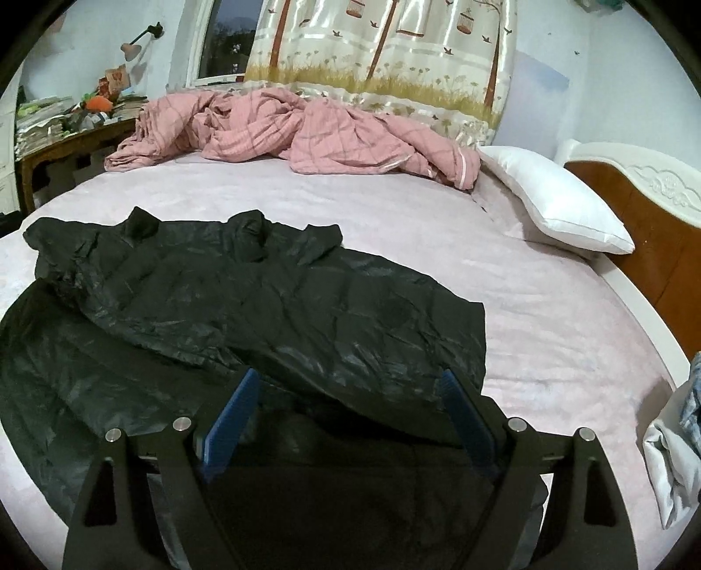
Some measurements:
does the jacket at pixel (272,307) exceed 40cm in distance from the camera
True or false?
false
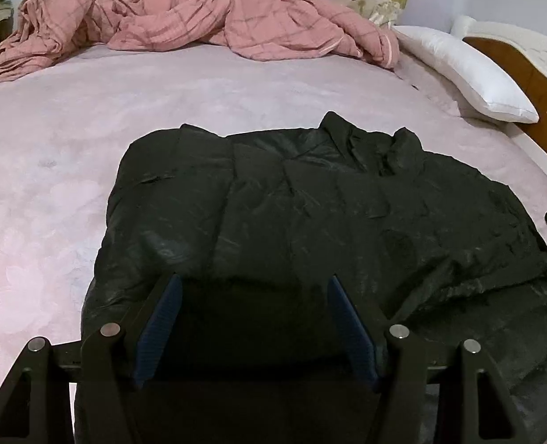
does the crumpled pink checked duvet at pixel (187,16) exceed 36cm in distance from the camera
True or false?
true
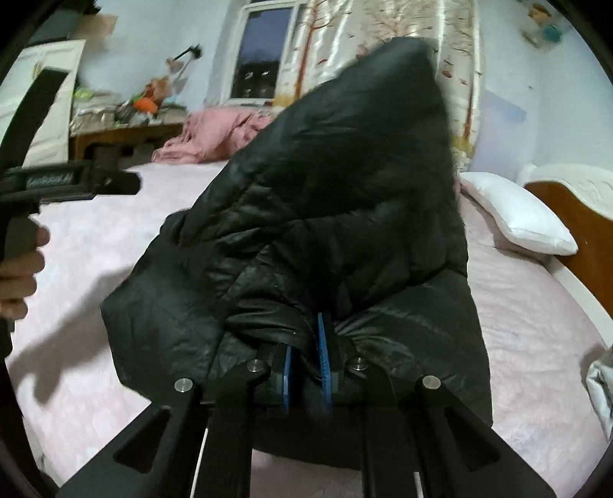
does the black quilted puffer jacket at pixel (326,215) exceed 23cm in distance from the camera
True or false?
false
